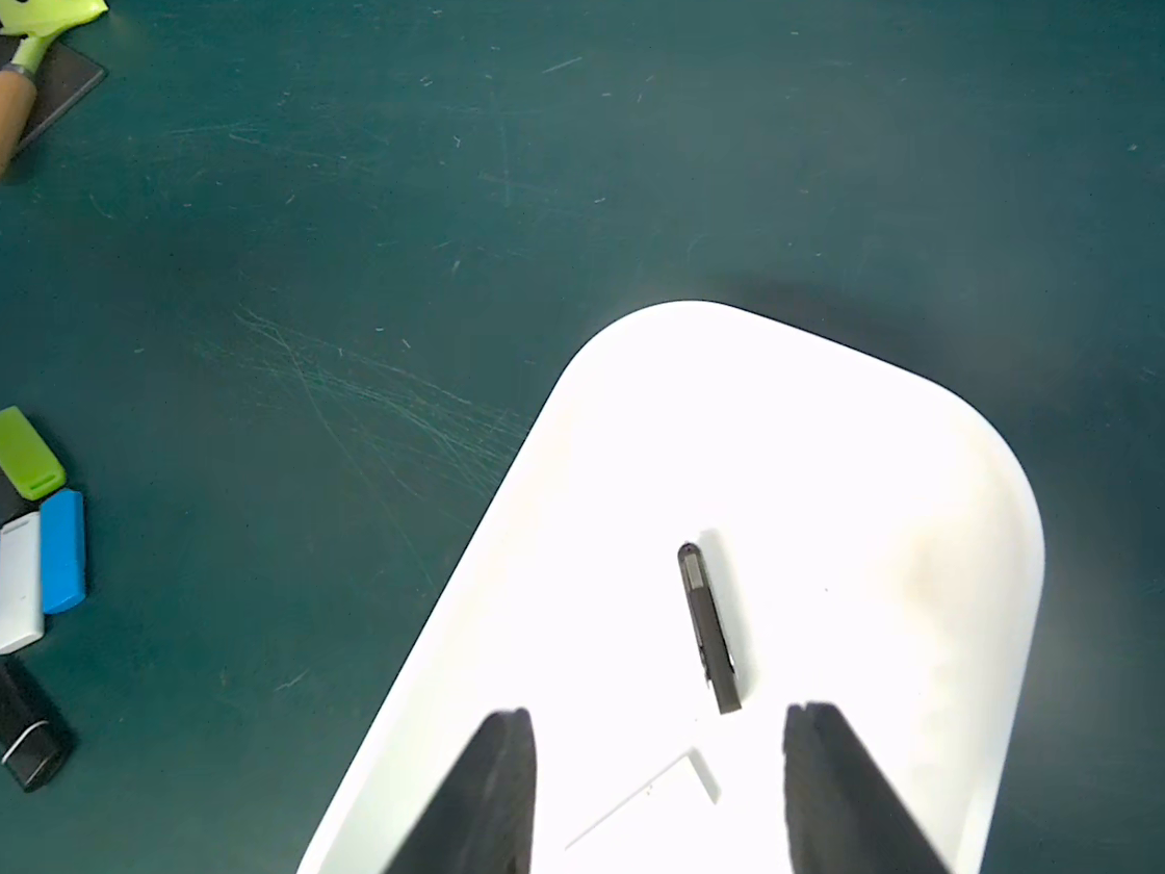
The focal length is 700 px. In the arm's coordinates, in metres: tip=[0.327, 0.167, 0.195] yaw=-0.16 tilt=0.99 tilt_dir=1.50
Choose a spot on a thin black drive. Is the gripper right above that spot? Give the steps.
Thin black drive: at (706, 631)
Where the gripper would land: (711, 789)
Error right in the picture ≈ 0.000 m
Error up in the picture ≈ 0.050 m
Picture right, in the arm's axes = (cos(yaw), sin(yaw)) = (cos(-0.16), sin(-0.16)) = (0.987, -0.159)
Picture up, in the arm's axes = (-sin(yaw), cos(yaw)) = (0.159, 0.987)
Move = error right · picture right + error up · picture up = 0.000 · (0.987, -0.159) + 0.050 · (0.159, 0.987) = (0.008, 0.049) m
Target = tip + move = (0.327, 0.167) + (0.008, 0.049) = (0.335, 0.216) m
Distance to move = √(0.008² + 0.049²) = 0.050 m
Lined up (within 0.02 m)? 0.050 ≥ 0.02, so no
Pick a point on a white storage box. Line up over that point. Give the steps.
White storage box: at (1017, 524)
Where the gripper would land: (711, 789)
Error right in the picture ≈ 0.099 m
Error up in the picture ≈ 0.067 m
Picture right, in the arm's axes = (cos(yaw), sin(yaw)) = (cos(-0.16), sin(-0.16)) = (0.987, -0.159)
Picture up, in the arm's axes = (-sin(yaw), cos(yaw)) = (0.159, 0.987)
Move = error right · picture right + error up · picture up = 0.099 · (0.987, -0.159) + 0.067 · (0.159, 0.987) = (0.108, 0.050) m
Target = tip + move = (0.327, 0.167) + (0.108, 0.050) = (0.435, 0.217) m
Distance to move = √(0.108² + 0.050²) = 0.119 m
Lined up already (within 0.02 m)? 0.119 ≥ 0.02, so no
